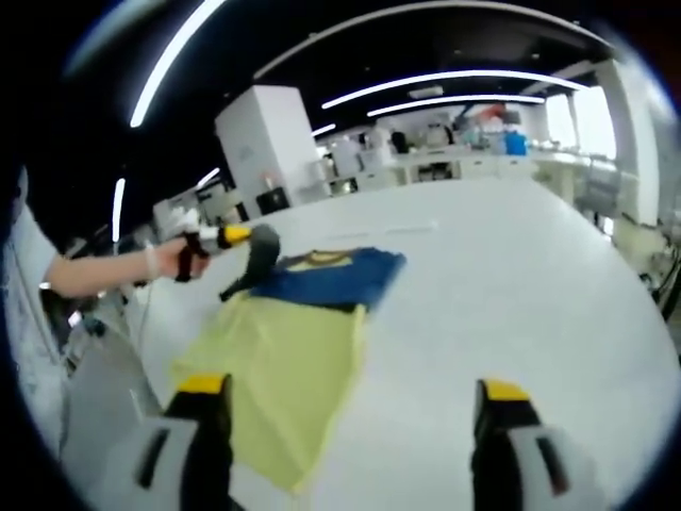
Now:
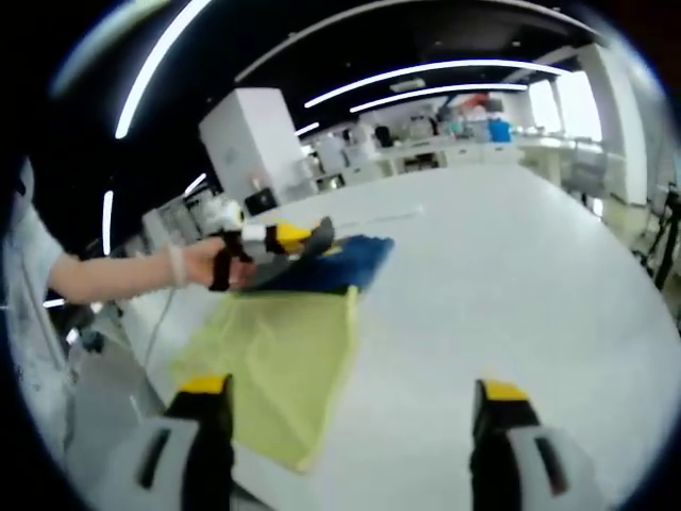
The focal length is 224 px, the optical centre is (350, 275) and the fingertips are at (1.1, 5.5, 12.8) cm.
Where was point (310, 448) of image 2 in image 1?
[306, 471]
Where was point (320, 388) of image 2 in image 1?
[321, 409]
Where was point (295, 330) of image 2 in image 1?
[298, 344]
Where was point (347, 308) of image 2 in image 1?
[354, 326]
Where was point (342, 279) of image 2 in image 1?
[350, 294]
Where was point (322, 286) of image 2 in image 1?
[330, 300]
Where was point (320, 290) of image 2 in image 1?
[327, 303]
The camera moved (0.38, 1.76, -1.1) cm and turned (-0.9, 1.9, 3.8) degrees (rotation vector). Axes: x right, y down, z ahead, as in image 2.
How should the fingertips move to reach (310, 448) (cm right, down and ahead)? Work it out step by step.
In image 1: (306, 471)
Lens distortion: too large to triangulate
Depth by eye ~ 15.0 cm
Right of the camera ~ -3.5 cm
Down from the camera ~ 15.2 cm
From the fingertips = (right, down, depth) - fingertips = (-3.5, 15.2, 15.0) - (1.1, 5.5, 12.8) = (-4.6, 9.7, 2.2) cm
Between the fingers? no
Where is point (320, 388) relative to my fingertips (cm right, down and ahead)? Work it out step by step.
In image 1: (321, 409)
Lens distortion: too large to triangulate
Depth by eye ~ 20.6 cm
Right of the camera ~ -3.0 cm
Down from the camera ~ 11.5 cm
From the fingertips = (right, down, depth) - fingertips = (-3.0, 11.5, 20.6) - (1.1, 5.5, 12.8) = (-4.1, 6.0, 7.8) cm
Between the fingers? no
